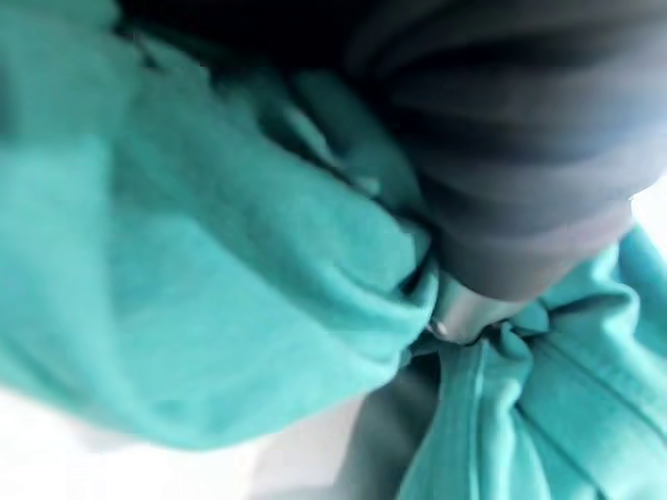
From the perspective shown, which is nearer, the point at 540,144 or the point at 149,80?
the point at 540,144

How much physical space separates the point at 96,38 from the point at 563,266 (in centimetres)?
12.0

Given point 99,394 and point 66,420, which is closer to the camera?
point 99,394

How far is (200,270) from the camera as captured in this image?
7.1 cm

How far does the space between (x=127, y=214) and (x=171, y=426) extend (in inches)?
1.77

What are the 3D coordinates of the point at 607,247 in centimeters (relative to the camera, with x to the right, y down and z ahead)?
(5.5, -0.3, 6.5)

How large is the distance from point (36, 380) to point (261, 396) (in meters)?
0.060

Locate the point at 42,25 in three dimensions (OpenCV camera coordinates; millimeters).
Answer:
(-66, -52, 67)

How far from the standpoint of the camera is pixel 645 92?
43mm

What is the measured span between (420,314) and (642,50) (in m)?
0.051

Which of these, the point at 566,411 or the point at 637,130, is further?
the point at 566,411

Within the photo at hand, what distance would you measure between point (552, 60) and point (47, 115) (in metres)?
0.084

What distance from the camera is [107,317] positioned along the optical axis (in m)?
0.070

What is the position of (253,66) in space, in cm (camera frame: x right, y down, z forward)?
(-1.9, -4.2, 6.8)

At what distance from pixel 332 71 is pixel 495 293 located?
0.200 feet

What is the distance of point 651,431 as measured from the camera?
80 mm

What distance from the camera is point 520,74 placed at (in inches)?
1.75

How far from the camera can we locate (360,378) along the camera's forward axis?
6.7 centimetres

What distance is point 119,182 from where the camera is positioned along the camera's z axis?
0.069 m

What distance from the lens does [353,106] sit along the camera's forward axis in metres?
0.063

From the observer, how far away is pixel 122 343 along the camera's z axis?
0.213 ft
